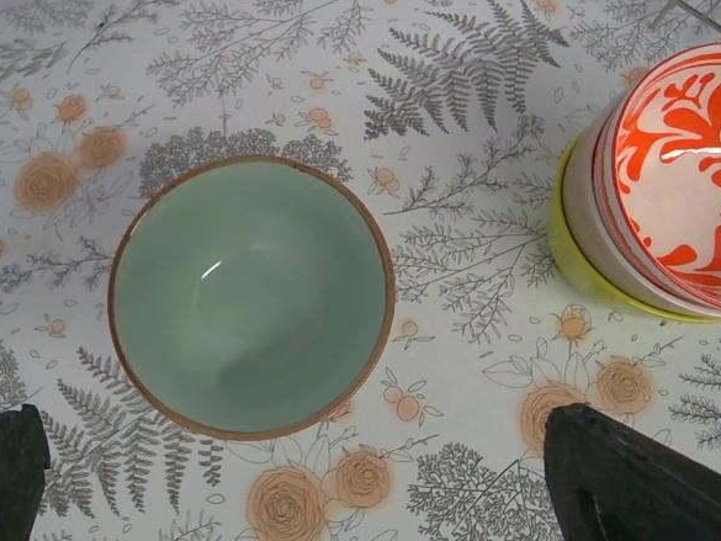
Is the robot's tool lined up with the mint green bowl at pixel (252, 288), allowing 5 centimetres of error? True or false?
false
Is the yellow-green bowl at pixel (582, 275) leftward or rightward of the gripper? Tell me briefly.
Right, no doubt.
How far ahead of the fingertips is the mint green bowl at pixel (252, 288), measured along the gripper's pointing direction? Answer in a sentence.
The mint green bowl at pixel (252, 288) is 15.7 centimetres ahead.
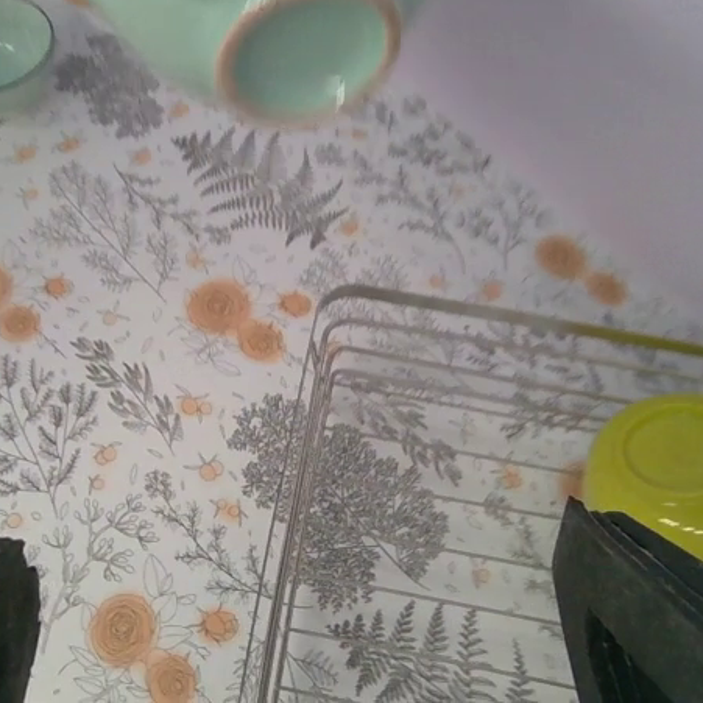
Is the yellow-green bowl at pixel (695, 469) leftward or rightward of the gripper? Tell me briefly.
Right, no doubt.
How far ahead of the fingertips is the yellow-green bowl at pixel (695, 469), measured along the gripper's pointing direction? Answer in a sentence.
The yellow-green bowl at pixel (695, 469) is 20.7 centimetres ahead.
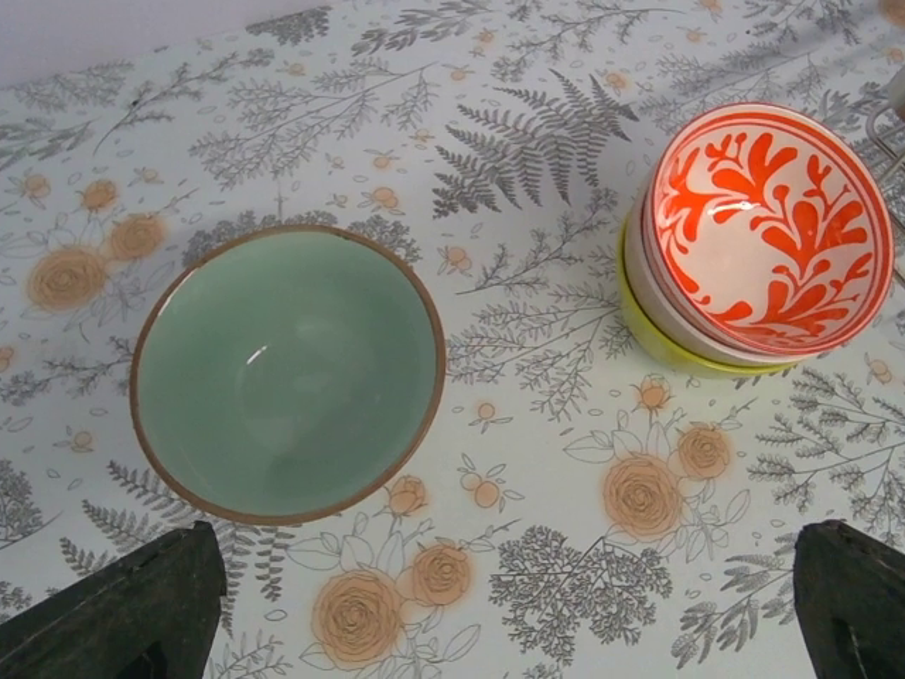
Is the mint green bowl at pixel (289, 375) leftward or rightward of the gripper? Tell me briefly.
Left, no doubt.
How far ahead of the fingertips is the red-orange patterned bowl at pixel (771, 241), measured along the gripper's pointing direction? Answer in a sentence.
The red-orange patterned bowl at pixel (771, 241) is 23.0 centimetres ahead.
